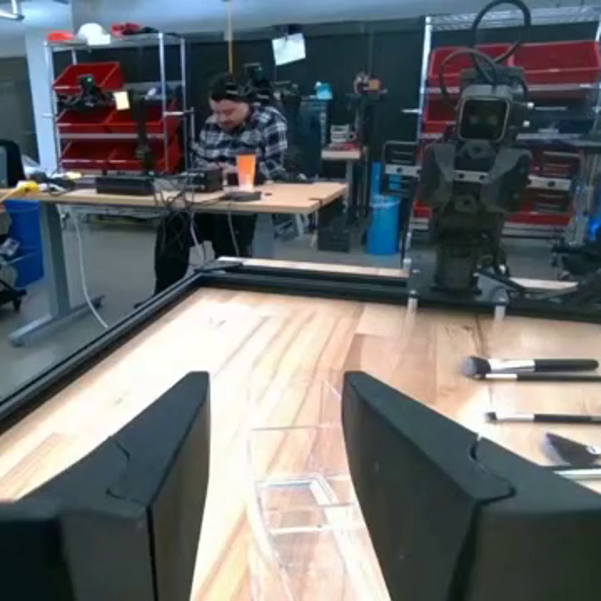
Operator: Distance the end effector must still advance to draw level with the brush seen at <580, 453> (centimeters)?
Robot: The brush seen at <580, 453>: 25.0 centimetres.
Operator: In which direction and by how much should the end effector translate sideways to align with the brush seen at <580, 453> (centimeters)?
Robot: From here, 25.6 centimetres to the right.
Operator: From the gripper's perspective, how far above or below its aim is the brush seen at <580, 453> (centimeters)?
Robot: That's 18.9 centimetres down, gripper frame.
